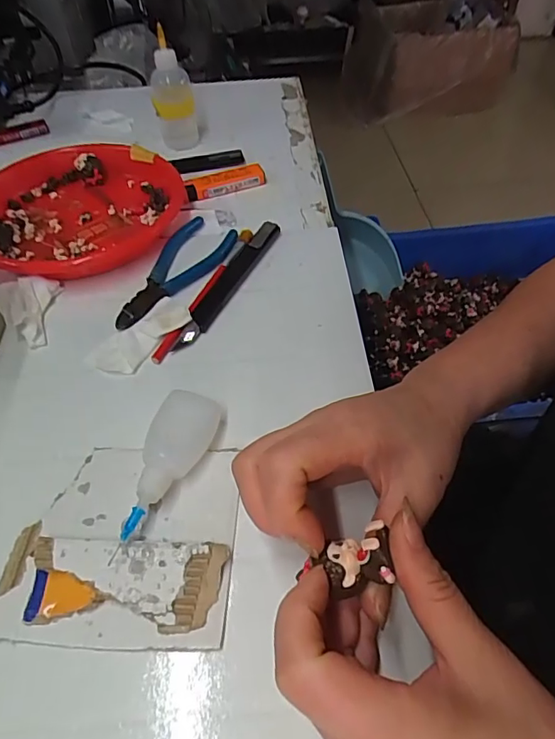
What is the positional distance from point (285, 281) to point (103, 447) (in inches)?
7.07

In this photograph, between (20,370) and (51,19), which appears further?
(51,19)

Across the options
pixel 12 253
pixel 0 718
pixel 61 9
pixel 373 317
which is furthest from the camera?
pixel 373 317

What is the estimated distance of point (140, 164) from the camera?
460 millimetres

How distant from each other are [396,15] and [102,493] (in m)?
1.974

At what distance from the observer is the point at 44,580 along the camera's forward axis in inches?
9.87

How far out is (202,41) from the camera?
2.398 feet

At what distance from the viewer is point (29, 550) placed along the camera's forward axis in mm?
261

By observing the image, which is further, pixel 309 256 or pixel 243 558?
pixel 309 256

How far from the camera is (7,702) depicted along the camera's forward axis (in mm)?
225

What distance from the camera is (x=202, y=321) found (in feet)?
1.159

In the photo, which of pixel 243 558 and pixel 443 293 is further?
pixel 443 293

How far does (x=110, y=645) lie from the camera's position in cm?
23.7

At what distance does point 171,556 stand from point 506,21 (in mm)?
2174

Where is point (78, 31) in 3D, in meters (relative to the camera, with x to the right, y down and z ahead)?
(-0.248, -0.421, 0.619)

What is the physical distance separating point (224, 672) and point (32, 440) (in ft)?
0.585

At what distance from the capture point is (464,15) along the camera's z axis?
1770 millimetres

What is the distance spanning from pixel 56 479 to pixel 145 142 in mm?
390

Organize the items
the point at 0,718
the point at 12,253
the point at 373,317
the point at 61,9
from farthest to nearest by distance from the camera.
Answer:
the point at 373,317
the point at 61,9
the point at 12,253
the point at 0,718

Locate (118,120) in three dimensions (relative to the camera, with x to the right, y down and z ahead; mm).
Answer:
(-167, -264, 526)

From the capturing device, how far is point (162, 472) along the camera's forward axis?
0.269m

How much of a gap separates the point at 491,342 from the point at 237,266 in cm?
19.4

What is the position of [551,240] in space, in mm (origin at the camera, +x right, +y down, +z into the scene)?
(495, -233, 899)
